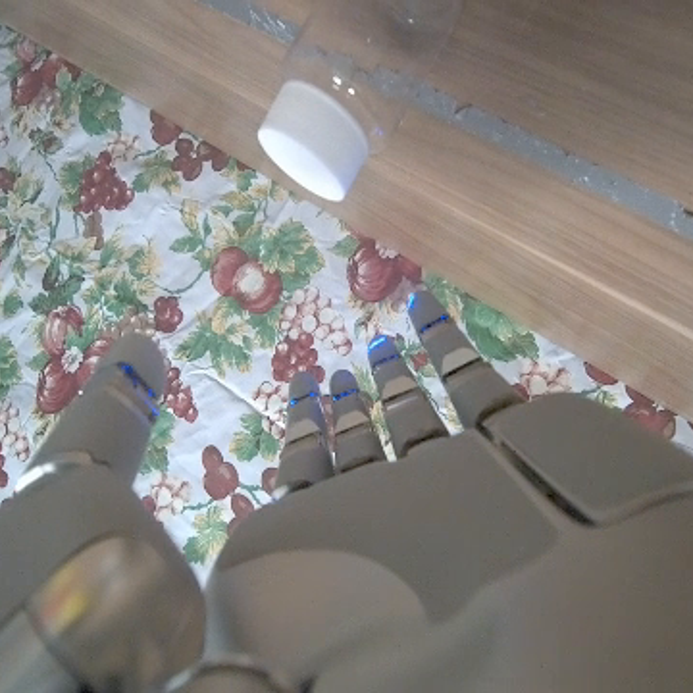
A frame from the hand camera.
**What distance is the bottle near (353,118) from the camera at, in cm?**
around 14.3 centimeters

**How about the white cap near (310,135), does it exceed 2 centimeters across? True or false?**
true

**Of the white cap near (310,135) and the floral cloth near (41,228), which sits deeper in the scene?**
the floral cloth

